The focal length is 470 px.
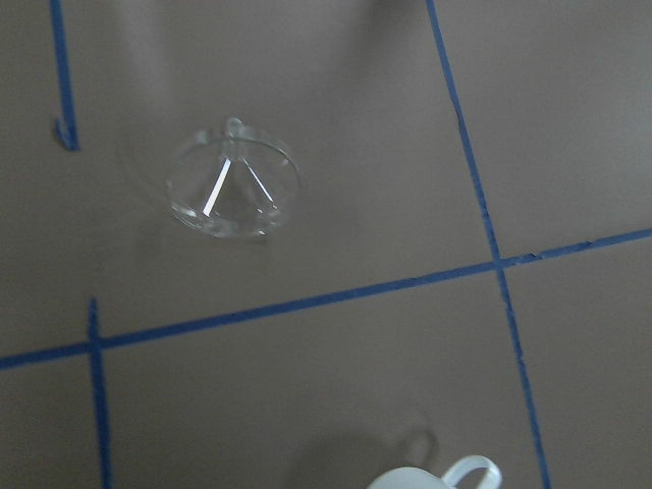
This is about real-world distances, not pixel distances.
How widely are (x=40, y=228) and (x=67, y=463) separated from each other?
0.545ft

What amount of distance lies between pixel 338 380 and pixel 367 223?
12.9 cm

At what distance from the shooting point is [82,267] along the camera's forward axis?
13.51 inches

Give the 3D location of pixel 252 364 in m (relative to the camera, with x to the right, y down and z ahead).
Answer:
(-0.057, 0.090, 0.363)

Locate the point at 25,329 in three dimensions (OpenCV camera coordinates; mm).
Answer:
(-211, 58, 331)

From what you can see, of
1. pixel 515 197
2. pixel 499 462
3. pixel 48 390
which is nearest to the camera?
pixel 48 390

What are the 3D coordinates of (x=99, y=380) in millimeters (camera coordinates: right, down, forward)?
(-163, 96, 340)

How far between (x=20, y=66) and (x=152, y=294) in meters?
0.194

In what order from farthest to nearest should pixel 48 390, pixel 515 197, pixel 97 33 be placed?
pixel 515 197 > pixel 97 33 > pixel 48 390

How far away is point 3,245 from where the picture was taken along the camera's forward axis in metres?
0.333

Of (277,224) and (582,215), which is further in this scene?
(582,215)

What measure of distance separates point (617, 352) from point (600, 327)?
30mm

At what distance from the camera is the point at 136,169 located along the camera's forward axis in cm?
35.8

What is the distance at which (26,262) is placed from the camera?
13.22 inches

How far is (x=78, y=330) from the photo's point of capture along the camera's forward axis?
0.339 metres

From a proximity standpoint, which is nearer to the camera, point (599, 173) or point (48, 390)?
point (48, 390)

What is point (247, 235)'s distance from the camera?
0.372m

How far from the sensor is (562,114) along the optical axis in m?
0.450

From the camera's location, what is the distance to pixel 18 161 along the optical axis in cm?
34.1

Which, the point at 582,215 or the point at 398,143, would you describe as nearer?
the point at 398,143

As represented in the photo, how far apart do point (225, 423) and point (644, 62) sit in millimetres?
527

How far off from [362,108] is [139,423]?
0.994 feet

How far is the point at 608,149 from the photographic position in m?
0.458
